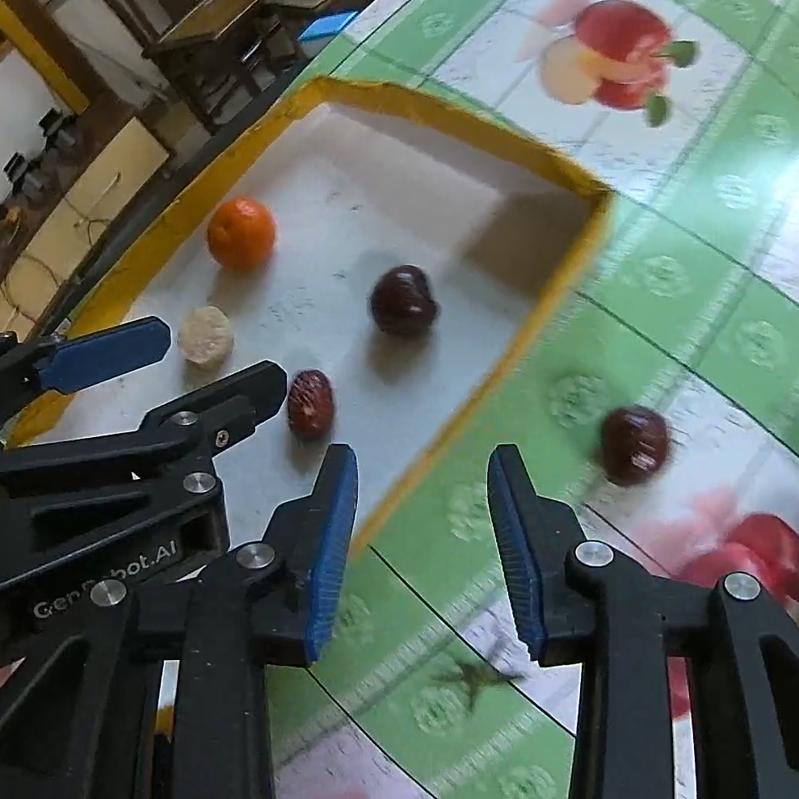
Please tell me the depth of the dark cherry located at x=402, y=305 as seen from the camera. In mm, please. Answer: That's 199 millimetres.
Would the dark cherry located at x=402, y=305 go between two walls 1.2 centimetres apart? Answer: No.
